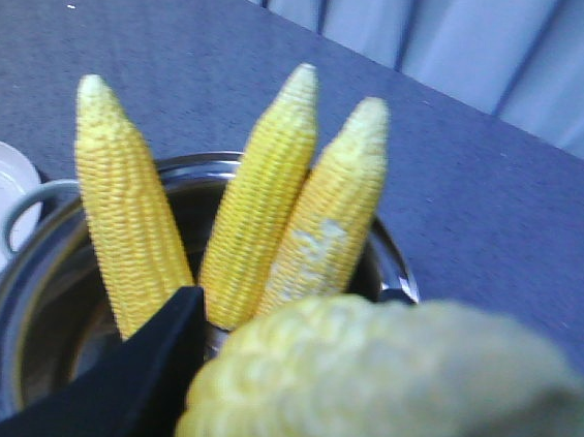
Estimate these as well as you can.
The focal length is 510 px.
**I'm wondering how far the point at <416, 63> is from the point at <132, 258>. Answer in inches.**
Approximately 18.0 in.

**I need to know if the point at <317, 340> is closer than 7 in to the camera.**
yes

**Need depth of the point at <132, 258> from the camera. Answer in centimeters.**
Looks like 30.0 cm.

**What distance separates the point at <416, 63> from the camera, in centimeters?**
Close to 62.2 cm.

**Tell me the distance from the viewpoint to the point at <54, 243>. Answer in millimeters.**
Roughly 311 mm.

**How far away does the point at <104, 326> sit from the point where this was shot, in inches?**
It's about 14.2 in away.

